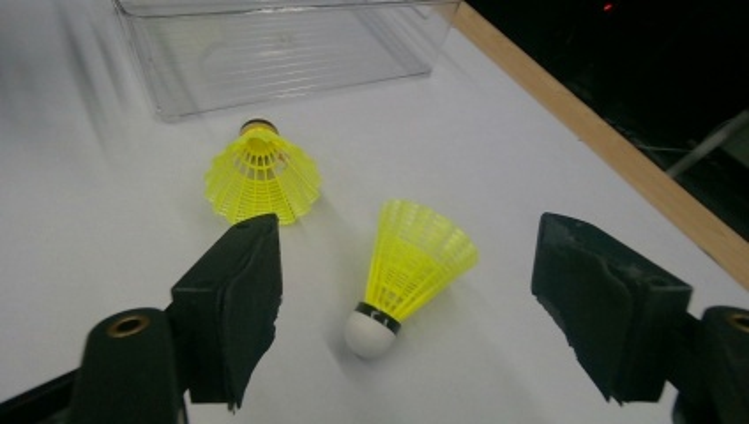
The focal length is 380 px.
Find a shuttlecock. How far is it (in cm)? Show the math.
Pixel: (260, 175)
Opposite edges: (225, 151), (299, 217)
Span in pixels = √((299 − 225)² + (217 − 151)²) = 99 px
Real span ≈ 5.9 cm
Distance = focal length × real span ÷ span in pixels = 380 × 5.9 ÷ 99 = 22.6 cm
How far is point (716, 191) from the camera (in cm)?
140.1
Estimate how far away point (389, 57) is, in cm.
33.3
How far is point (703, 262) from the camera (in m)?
0.32
